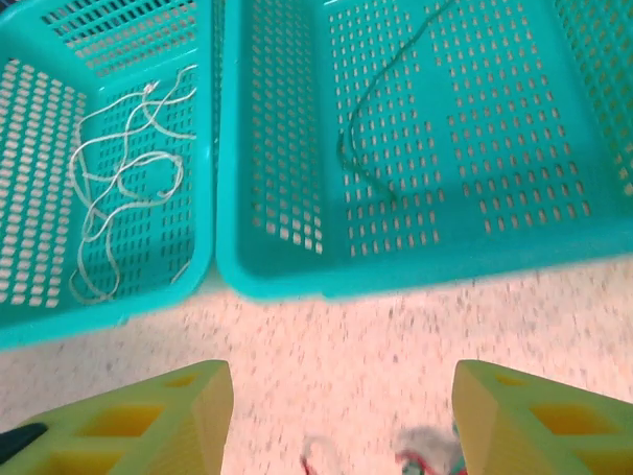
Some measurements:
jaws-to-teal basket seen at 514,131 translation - right 129 mm, up 4 mm, forward 232 mm
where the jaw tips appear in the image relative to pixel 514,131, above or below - below
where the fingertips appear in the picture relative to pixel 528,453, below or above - above
